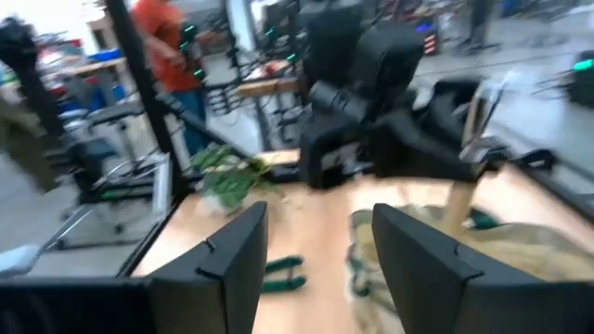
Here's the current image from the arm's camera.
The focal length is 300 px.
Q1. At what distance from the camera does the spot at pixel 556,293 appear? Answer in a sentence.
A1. It's about 3.9 centimeters away.

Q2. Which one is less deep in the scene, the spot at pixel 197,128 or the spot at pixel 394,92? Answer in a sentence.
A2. It looks like the spot at pixel 394,92 is nearer.

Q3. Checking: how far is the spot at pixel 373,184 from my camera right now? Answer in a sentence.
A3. It's 62.8 centimeters away.

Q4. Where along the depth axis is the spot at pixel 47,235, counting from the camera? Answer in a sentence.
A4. It's roughly 213.9 centimeters from the lens.

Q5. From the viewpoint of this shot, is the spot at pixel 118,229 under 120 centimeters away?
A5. No

